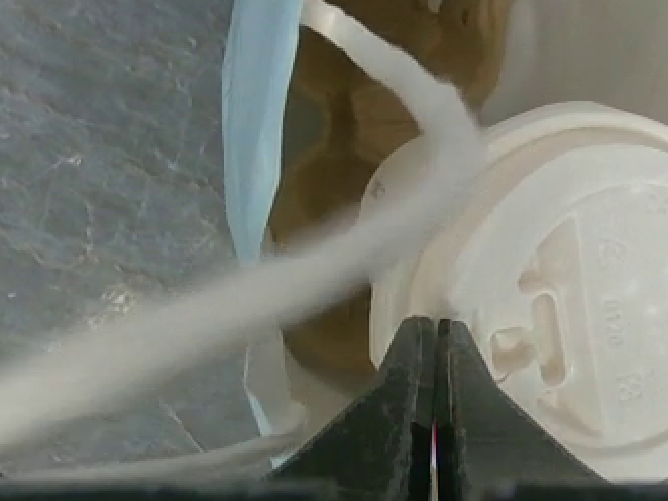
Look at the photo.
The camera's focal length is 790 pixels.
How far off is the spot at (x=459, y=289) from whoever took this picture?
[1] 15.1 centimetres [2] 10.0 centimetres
1
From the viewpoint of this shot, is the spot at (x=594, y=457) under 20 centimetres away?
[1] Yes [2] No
1
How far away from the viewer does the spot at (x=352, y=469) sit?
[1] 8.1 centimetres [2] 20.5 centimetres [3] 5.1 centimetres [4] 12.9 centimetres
1
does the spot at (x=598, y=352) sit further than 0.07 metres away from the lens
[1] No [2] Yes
2
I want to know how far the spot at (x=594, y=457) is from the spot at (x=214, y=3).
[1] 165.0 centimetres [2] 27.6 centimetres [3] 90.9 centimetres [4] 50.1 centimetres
2
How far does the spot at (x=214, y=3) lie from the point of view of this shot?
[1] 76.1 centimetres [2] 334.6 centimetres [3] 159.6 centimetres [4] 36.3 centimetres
4
